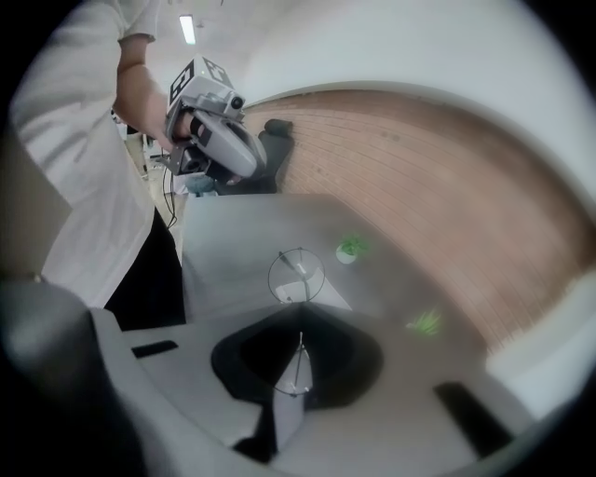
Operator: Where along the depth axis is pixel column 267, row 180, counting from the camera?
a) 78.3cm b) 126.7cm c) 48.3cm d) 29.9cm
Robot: b
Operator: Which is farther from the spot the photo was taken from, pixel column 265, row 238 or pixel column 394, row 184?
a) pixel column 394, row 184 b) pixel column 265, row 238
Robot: a
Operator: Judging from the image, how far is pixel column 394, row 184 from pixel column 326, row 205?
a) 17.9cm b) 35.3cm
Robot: b
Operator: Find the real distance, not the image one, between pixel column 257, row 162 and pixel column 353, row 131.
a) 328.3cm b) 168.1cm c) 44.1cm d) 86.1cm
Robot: d
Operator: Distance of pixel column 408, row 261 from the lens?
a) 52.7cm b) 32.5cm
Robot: a
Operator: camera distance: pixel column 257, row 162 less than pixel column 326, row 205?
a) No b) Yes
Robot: b
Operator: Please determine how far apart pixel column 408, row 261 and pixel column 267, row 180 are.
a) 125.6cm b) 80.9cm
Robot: a
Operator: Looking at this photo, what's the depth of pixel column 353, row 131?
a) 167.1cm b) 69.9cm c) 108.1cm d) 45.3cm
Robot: b
